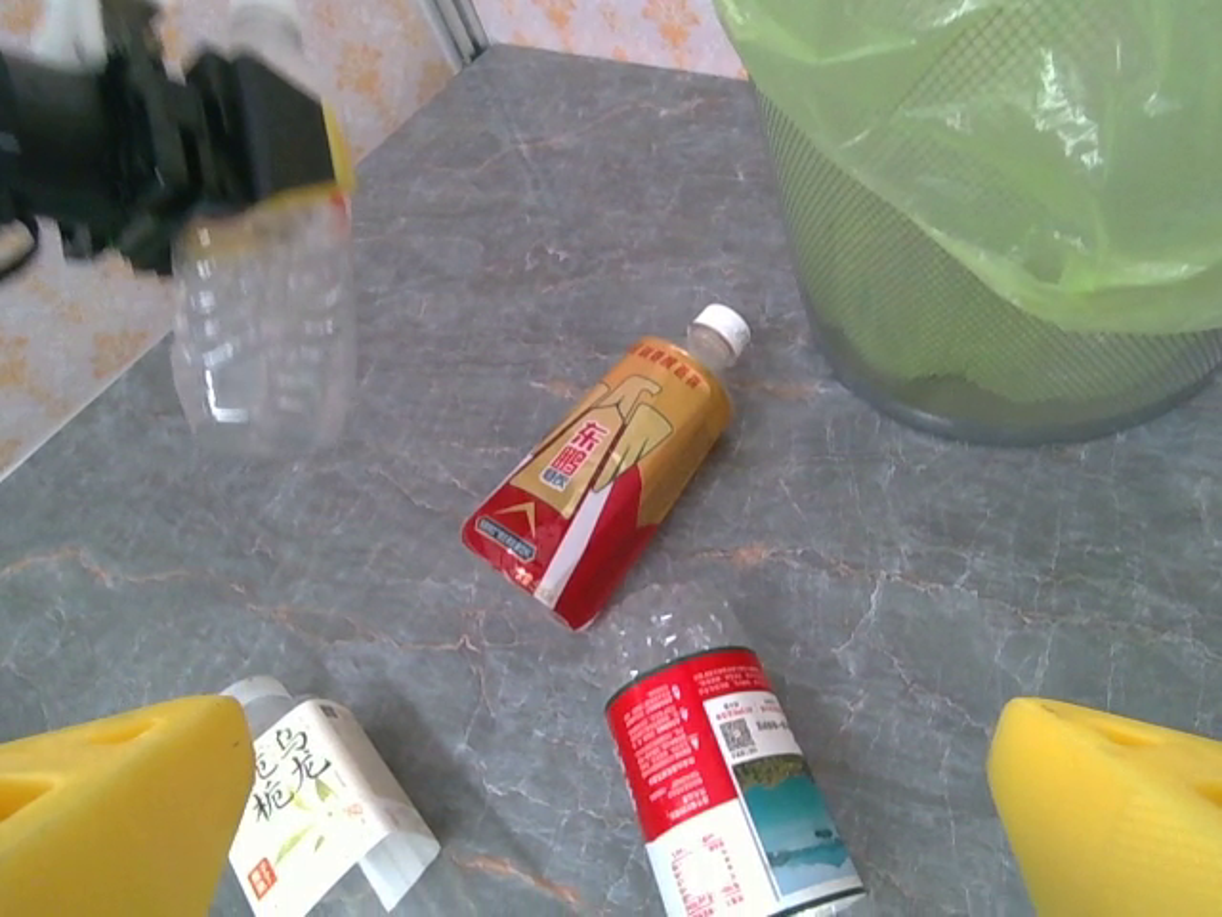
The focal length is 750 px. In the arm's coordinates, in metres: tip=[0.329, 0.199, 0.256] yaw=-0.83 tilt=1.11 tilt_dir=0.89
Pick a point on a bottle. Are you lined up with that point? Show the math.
Bottle: pixel (745, 841)
Spot straight below the gripper: (787, 888)
Error right in the image ≈ -0.011 m
Error up in the image ≈ 0.013 m
Image right, in the arm's axes = (cos(yaw), sin(yaw)) = (cos(-0.83), sin(-0.83)) = (0.675, -0.738)
Image up, in the arm's axes = (-sin(yaw), cos(yaw)) = (0.738, 0.675)
Move = error right * image right + error up * image up = -0.011 * (0.675, -0.738) + 0.013 * (0.738, 0.675) = (0.002, 0.017) m
Goal = tip + move = (0.329, 0.199) + (0.002, 0.017) = (0.331, 0.216) m
Distance to move = sqrt(0.002^2 + 0.017^2) = 0.017 m
Lined up (within 0.02 m)? 0.017 < 0.02, so yes
